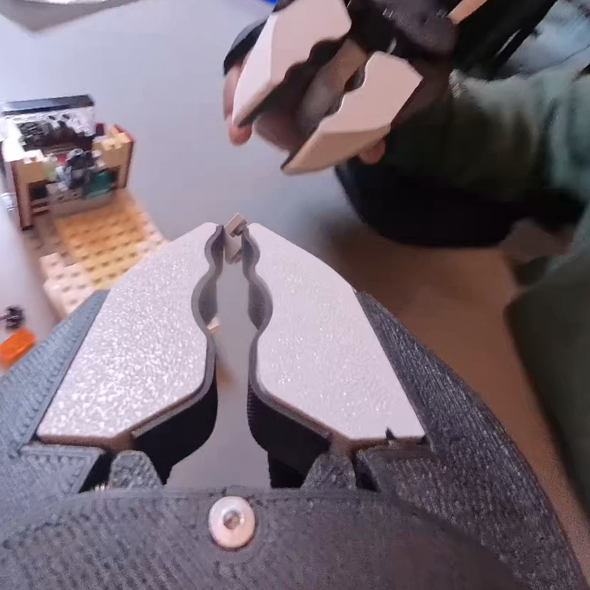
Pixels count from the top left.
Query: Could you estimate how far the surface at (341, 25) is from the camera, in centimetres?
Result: 17.8
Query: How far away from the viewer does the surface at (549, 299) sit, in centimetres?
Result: 32.8
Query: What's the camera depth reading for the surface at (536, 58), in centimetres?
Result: 374.6
